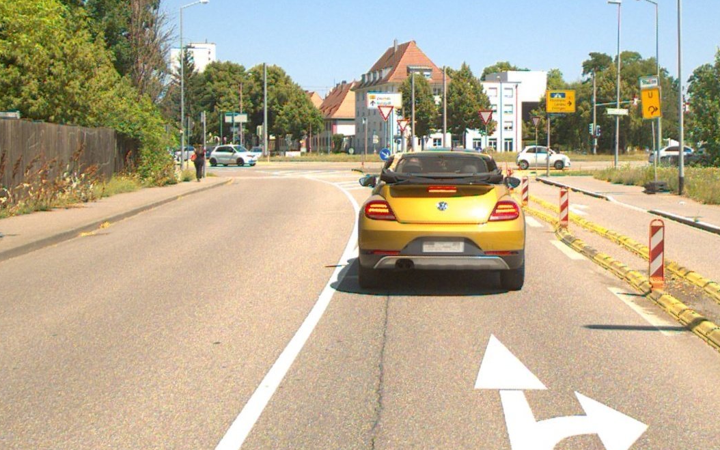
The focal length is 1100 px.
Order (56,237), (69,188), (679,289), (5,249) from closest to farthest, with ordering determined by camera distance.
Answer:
(679,289) → (5,249) → (56,237) → (69,188)

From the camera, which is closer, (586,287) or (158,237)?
(586,287)

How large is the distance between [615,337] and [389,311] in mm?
2260

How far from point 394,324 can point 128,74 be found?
36.4 meters

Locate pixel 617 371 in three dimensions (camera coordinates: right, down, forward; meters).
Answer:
(1.75, 0.95, 7.48)

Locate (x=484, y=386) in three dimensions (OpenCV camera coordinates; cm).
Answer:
(80, 98, 713)

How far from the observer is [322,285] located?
40.7 feet

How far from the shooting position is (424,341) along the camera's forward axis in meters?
8.65

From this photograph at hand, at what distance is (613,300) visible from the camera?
1101 cm

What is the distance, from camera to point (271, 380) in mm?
7540

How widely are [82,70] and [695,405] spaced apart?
40.5 metres

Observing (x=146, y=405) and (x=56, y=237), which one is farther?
(x=56, y=237)

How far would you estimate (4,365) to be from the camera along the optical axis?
8179 millimetres

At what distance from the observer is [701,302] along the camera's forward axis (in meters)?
10.9

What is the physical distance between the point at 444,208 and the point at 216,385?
4.09 metres

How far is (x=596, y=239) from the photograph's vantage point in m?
17.8

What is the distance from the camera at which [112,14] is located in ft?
164

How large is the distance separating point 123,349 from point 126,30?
140 feet

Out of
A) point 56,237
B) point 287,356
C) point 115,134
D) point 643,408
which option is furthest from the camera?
point 115,134

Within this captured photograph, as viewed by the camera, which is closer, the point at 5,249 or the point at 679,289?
the point at 679,289

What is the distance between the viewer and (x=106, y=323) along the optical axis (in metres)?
10.1

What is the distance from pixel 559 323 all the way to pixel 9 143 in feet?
61.4

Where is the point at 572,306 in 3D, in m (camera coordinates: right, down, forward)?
(2.03, 0.75, 10.47)
